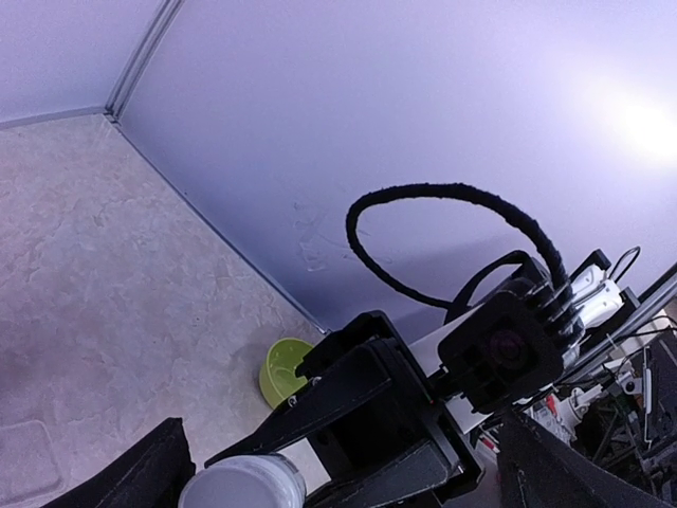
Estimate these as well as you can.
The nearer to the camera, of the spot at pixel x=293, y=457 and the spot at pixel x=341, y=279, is the spot at pixel x=293, y=457.
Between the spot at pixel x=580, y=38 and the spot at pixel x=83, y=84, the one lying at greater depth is the spot at pixel x=83, y=84.
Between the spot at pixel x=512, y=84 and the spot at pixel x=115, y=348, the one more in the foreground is the spot at pixel x=115, y=348.
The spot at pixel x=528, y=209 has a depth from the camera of 545 mm.
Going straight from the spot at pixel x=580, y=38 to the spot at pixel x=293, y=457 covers 721 mm.
